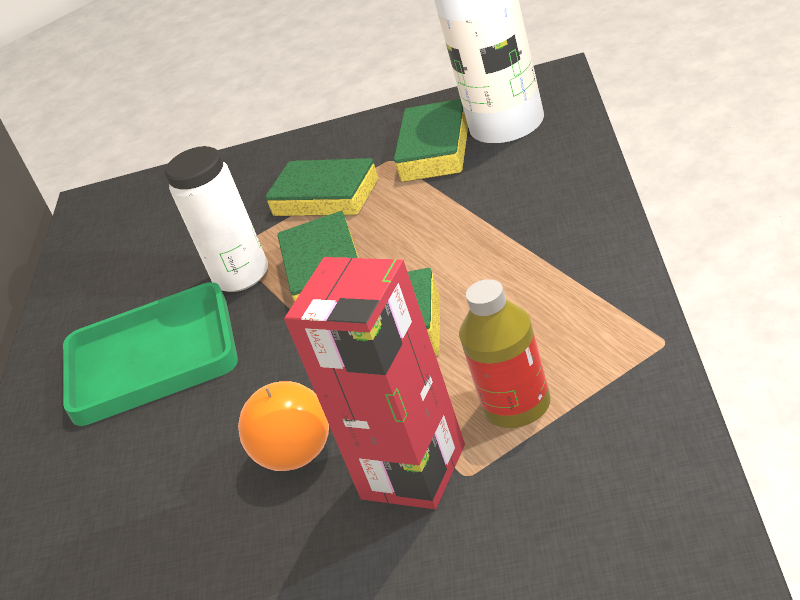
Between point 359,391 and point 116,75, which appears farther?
point 116,75

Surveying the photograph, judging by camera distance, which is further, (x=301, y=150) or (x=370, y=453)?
(x=301, y=150)

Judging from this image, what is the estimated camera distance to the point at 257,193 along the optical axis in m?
1.439

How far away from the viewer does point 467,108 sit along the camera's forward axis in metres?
1.377

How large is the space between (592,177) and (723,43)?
1.489m

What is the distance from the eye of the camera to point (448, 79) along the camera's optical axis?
111.21 inches

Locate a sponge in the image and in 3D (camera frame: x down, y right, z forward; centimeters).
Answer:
(322,187), at (-12.5, -8.6, 135.4)

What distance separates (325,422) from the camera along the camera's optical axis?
3.418ft

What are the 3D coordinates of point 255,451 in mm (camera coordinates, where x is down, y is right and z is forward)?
(127, -121, 1028)

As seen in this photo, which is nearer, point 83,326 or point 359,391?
point 359,391

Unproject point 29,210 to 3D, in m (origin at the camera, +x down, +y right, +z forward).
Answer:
(-0.113, -0.466, 1.538)

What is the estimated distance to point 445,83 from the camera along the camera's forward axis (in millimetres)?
2814

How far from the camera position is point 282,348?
1197mm

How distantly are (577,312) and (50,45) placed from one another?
2900mm

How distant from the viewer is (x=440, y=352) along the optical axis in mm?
1129

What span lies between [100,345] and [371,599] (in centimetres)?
49.0

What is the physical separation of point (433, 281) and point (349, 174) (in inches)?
9.62

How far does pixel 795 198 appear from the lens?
7.057ft
